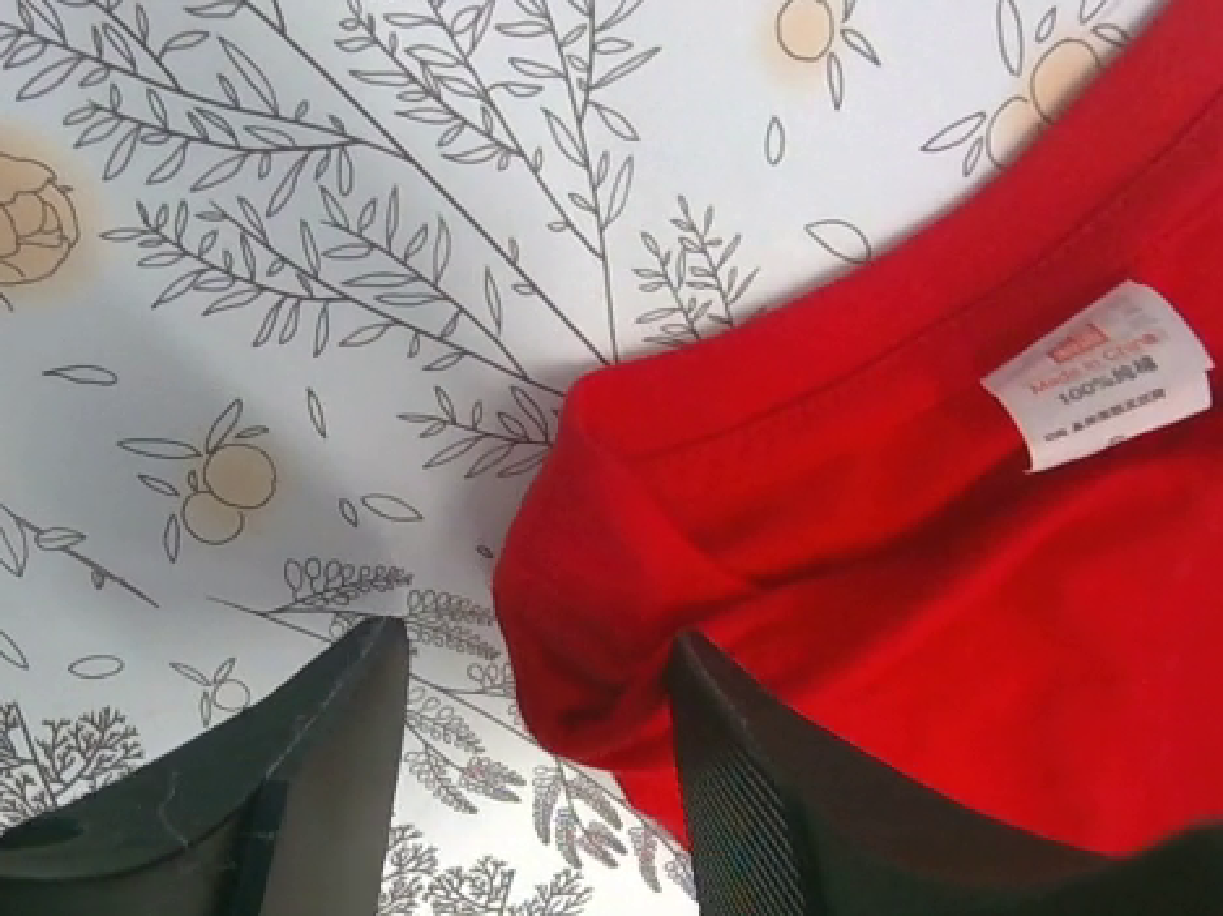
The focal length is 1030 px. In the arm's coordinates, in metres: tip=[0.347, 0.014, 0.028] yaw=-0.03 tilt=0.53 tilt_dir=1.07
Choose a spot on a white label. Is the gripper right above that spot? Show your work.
White label: pixel (1117, 374)
Spot straight below the gripper: (526, 646)
Error right in the picture ≈ 0.079 m
Error up in the picture ≈ 0.040 m
Picture right, in the arm's axes = (cos(yaw), sin(yaw)) = (cos(-0.03), sin(-0.03)) = (1.000, -0.030)
Picture up, in the arm's axes = (-sin(yaw), cos(yaw)) = (0.030, 1.000)
Move = error right * picture right + error up * picture up = 0.079 * (1.000, -0.030) + 0.040 * (0.030, 1.000) = (0.080, 0.038) m
Target = tip + move = (0.347, 0.014) + (0.080, 0.038) = (0.427, 0.052) m
Length of the move = sqrt(0.080^2 + 0.038^2) = 0.089 m
Lined up (within 0.02 m)? 0.089 >= 0.02, so no
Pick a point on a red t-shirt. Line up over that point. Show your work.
Red t-shirt: pixel (1122, 645)
Spot straight below the gripper: (526, 646)
Error right in the picture ≈ 0.105 m
Error up in the picture ≈ -0.013 m
Picture right, in the arm's axes = (cos(yaw), sin(yaw)) = (cos(-0.03), sin(-0.03)) = (1.000, -0.030)
Picture up, in the arm's axes = (-sin(yaw), cos(yaw)) = (0.030, 1.000)
Move = error right * picture right + error up * picture up = 0.105 * (1.000, -0.030) + (-0.013) * (0.030, 1.000) = (0.105, -0.016) m
Target = tip + move = (0.347, 0.014) + (0.105, -0.016) = (0.452, -0.002) m
Length of the move = sqrt(0.105^2 + (-0.016)^2) = 0.106 m
Already lined up (within 0.02 m)? 0.106 >= 0.02, so no
